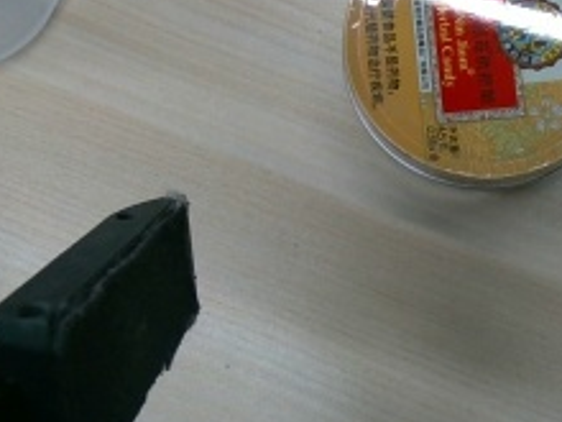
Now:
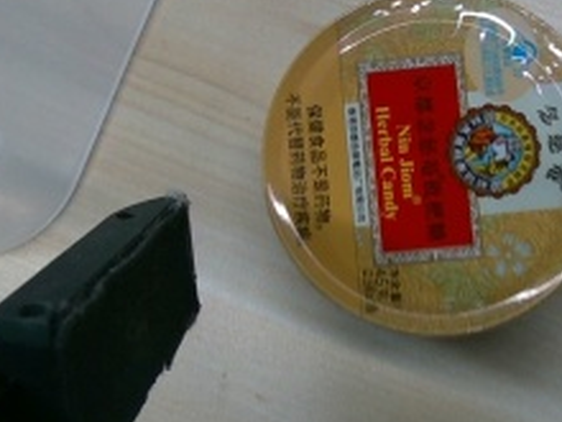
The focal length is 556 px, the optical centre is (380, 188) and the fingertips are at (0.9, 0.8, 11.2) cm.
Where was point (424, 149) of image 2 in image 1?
[476, 32]
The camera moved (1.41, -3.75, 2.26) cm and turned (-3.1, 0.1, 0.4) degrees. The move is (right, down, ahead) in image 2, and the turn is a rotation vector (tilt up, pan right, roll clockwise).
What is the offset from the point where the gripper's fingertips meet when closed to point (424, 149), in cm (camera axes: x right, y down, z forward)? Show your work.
Same point in image 1: (476, 32)
Lens distortion: small
Without the rotation = (476, 32) rotated by (3.1, -0.1, -0.4) degrees = (475, -2)
Parallax in y = -2 - 149 = -151 px
Pixels from centre = -2 - 188 = -190 px
Depth = (focal length · move down - pixels from centre · move ahead) / parallax = (556 · (-3.75) - (-190) · 2.26) / (-151) = (-2085 - (-429.4)) / (-151) = -1655.6 / (-151) = 11.0 cm
Right of the camera = (x - centre x) · depth / focal length = (424 - 380) · 11.0 / 556 = 0.9 cm
Down from the camera = (y - centre y) · depth / focal length = (149 - 188) · 11.0 / 556 = -0.8 cm
Offset = (right, down, depth) - fingertips = (0.9, -0.8, 11.0) - (0.9, 0.8, 11.2) = (0.0, -1.6, -0.2) cm
Between the fingers? maybe
